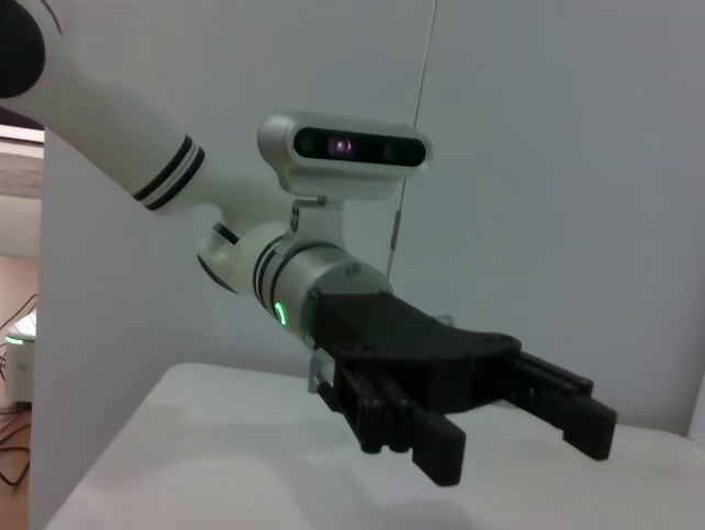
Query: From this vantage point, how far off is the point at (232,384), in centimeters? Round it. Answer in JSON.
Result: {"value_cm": 70}
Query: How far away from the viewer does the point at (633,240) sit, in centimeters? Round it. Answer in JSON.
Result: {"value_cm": 72}
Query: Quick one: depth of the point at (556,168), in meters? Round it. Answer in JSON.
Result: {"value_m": 0.70}
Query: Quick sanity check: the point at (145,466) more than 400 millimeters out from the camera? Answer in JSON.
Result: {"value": true}
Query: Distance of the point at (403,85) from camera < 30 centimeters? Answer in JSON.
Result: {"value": false}
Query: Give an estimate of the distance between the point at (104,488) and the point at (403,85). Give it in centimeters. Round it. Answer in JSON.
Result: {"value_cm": 46}
